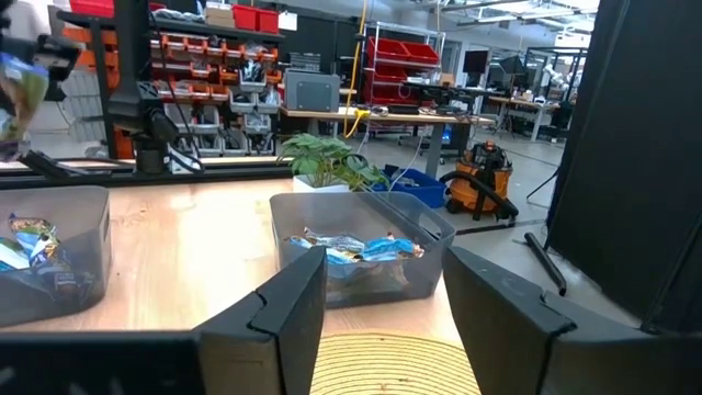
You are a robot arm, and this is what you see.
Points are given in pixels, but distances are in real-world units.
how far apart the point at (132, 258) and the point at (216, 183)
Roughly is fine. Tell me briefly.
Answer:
Roughly 29 centimeters in a straight line.
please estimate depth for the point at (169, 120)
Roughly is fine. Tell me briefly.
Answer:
Somewhere near 64 centimeters.
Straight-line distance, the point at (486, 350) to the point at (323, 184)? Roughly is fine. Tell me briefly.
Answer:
Just about 46 centimeters.
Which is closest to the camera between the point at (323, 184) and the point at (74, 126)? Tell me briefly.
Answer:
The point at (323, 184), I think.
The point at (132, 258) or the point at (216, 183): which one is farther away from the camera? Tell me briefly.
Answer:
The point at (216, 183), by depth.
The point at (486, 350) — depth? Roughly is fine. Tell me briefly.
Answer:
Looks like 8 centimeters.
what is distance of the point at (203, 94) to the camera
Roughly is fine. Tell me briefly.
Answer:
Approximately 206 centimeters.
